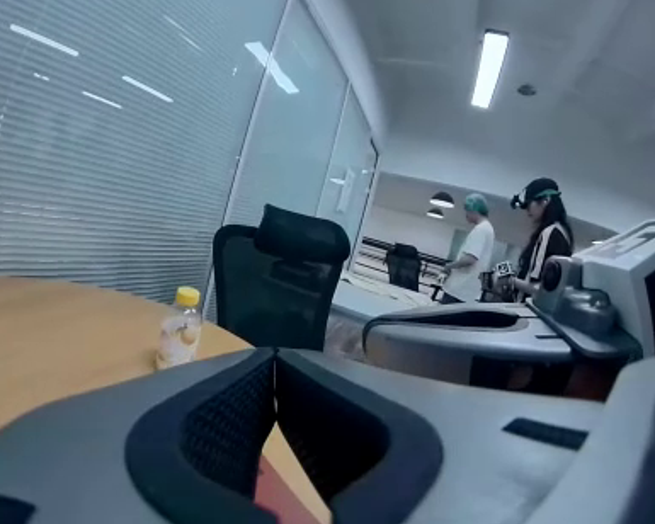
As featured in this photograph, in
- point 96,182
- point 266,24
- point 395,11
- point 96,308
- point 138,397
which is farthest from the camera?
point 395,11

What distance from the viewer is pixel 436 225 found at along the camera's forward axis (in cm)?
483.4

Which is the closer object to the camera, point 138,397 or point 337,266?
point 138,397

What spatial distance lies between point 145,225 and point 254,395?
0.93 m

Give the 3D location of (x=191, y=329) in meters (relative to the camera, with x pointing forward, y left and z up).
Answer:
(0.395, 0.225, -0.120)

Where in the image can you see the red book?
[293, 523]

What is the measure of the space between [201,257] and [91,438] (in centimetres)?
117.3

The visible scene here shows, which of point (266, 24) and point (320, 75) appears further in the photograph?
point (320, 75)

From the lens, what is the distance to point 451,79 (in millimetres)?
2872

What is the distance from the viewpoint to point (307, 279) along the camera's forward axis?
91.4 cm

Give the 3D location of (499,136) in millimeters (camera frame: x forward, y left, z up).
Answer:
(3398, -2677, 1770)

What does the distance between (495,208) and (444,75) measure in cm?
238.0

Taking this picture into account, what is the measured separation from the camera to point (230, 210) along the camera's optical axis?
45.33 inches

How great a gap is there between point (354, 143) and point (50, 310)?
9.183 feet

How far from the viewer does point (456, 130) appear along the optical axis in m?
3.54

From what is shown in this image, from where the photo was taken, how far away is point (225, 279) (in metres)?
0.78

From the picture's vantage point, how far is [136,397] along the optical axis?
5.8cm

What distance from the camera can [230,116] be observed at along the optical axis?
953 millimetres
